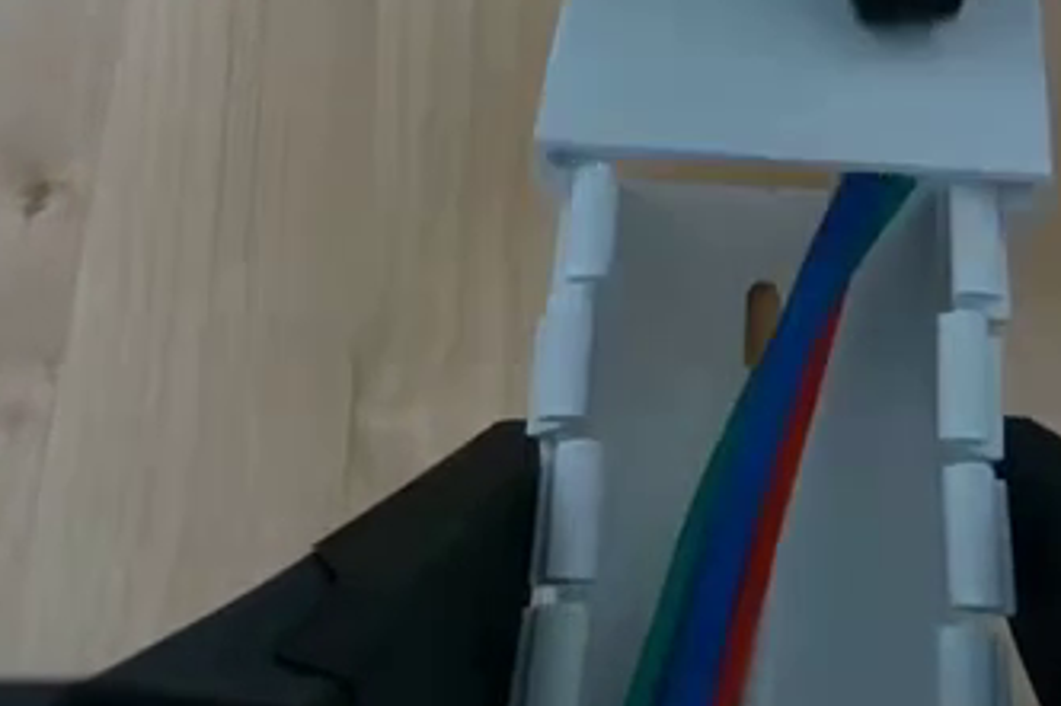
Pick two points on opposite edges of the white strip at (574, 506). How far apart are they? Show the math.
True size ≈ 1.2 cm
Endpoints: (569, 578), (579, 438)
Apparent size = √((579 - 569)² + (578 - 438)²) = 140 px
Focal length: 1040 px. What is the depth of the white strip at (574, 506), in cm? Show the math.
Depth = focal length × true size / apparent size = 1040 × 1.2 / 140 = 8.9 cm
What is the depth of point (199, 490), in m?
0.138
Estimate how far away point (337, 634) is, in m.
0.063
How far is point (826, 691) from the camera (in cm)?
11.8
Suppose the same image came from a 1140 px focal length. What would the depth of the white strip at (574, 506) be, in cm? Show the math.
Depth = focal length × true size / apparent size = 1140 × 1.2 / 140 = 9.8 cm
